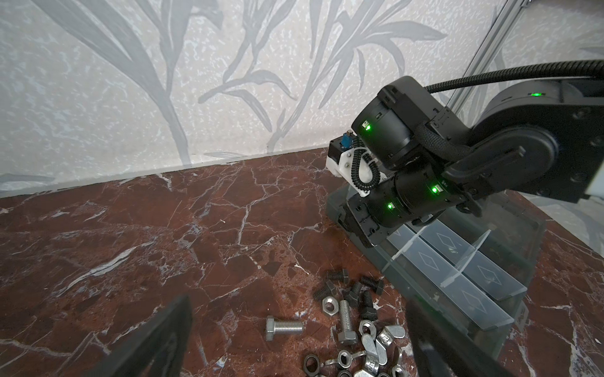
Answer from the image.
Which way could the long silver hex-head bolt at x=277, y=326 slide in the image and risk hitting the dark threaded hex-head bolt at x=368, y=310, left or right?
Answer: Right.
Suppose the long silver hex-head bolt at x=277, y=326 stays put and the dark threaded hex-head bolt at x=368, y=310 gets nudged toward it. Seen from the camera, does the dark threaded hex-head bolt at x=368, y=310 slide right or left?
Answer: Left.
